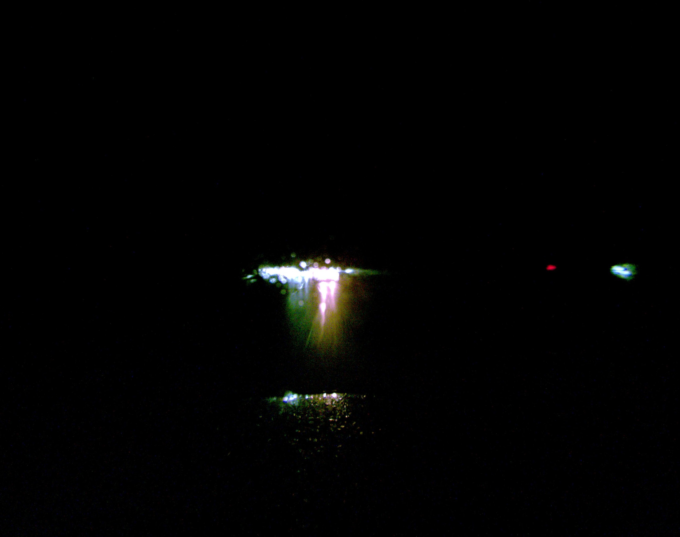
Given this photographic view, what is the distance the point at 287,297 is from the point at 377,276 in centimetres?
2020

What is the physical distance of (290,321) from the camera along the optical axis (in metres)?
8.04

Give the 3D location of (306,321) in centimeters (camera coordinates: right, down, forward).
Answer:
(-116, 165, 788)

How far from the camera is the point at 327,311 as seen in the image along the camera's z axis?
939 centimetres

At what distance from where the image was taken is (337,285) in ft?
74.5

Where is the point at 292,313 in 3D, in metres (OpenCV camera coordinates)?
(-1.91, 1.67, 9.29)

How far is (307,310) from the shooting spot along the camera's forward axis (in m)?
9.83

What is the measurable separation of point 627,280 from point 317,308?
2262cm

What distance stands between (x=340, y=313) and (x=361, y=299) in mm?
3250

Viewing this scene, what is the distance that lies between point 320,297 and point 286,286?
35.7 feet

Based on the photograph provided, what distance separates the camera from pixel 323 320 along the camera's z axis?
7.76m

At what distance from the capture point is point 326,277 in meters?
31.2

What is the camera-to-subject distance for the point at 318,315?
8864mm

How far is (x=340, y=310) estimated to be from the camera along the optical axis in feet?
31.7

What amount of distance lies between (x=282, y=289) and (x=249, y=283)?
3499 mm

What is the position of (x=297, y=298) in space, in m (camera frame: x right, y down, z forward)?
(-2.56, 1.62, 14.11)

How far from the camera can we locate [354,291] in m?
15.9
